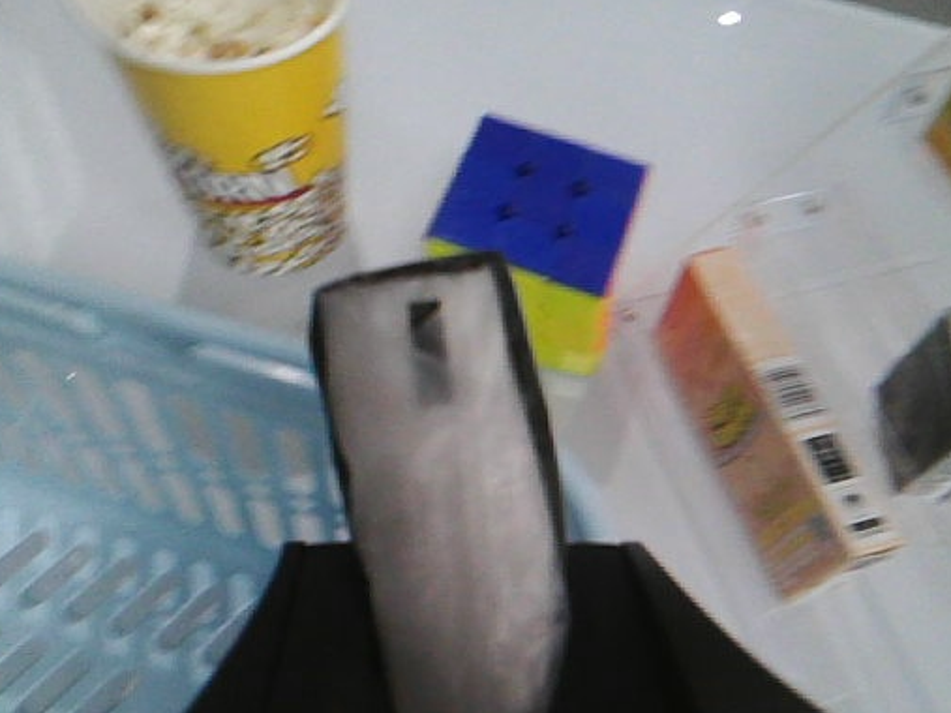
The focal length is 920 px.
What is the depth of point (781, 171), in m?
0.565
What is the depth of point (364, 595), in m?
0.097
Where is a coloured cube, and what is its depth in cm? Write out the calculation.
Pixel: (546, 226)
Edge pixels: (436, 215), (614, 274)
Size in the image = √((614 - 436)² + (274 - 215)²) = 188 px
Real size ≈ 8.7 cm
Distance = focal length × real size / size in the image = 920 × 8.7 / 188 = 42.6 cm
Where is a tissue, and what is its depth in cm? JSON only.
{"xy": [434, 406], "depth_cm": 9.4}
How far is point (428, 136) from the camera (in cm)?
57.2
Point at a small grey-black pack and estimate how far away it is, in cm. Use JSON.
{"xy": [948, 398], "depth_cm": 35.2}
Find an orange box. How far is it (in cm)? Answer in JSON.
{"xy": [773, 413], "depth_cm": 40.0}
